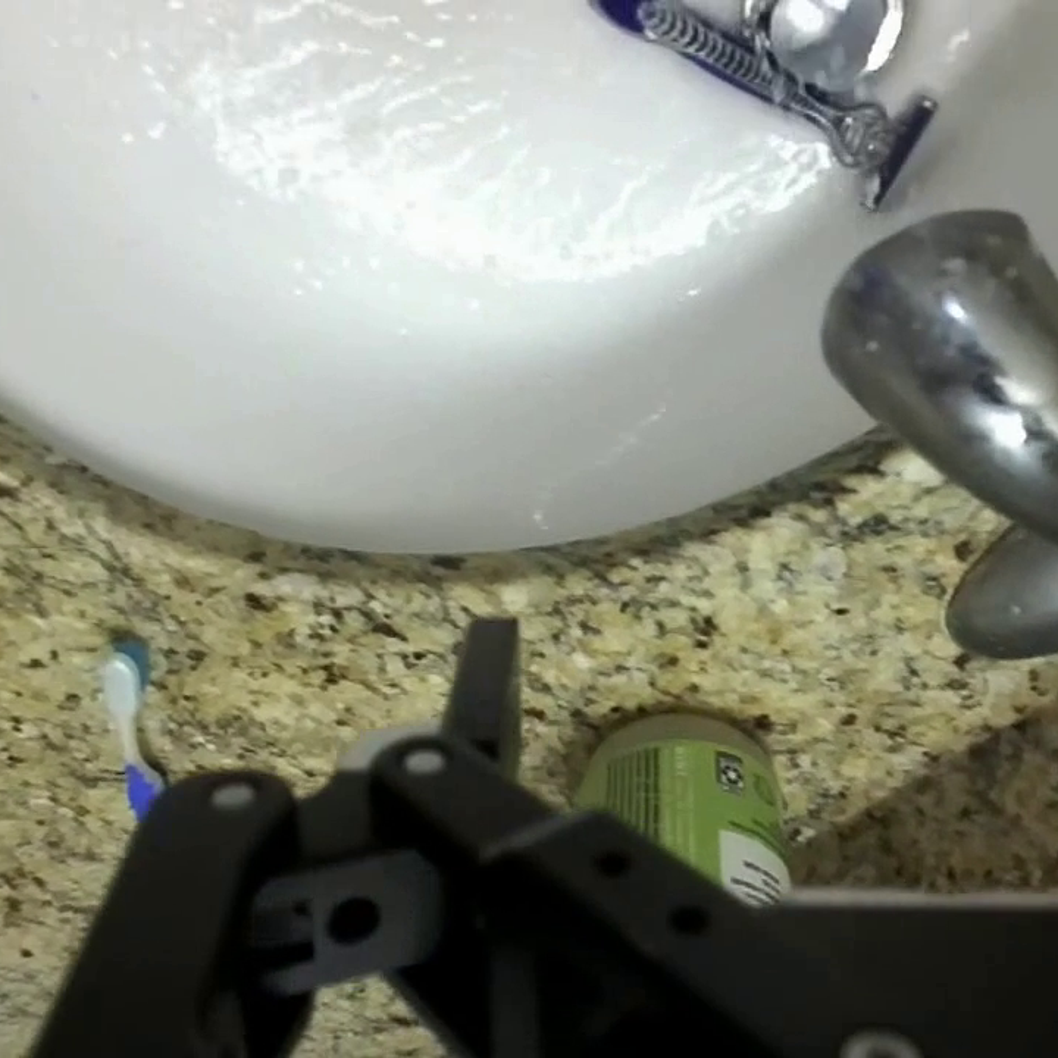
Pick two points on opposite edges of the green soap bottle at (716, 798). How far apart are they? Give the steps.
Real span ≈ 6.7 cm
Edge pixels: (603, 737), (789, 838)
Apparent span = √((789 - 603)² + (838 - 737)²) = 212 px
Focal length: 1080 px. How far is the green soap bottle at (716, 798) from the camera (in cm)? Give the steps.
Depth = focal length · real span / apparent span = 1080 · 6.7 / 212 = 34.1 cm
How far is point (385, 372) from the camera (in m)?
0.37
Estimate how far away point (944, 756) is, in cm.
36.8
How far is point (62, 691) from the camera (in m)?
0.36
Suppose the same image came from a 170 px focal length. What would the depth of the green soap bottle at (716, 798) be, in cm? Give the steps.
Depth = focal length · real span / apparent span = 170 · 6.7 / 212 = 5.4 cm
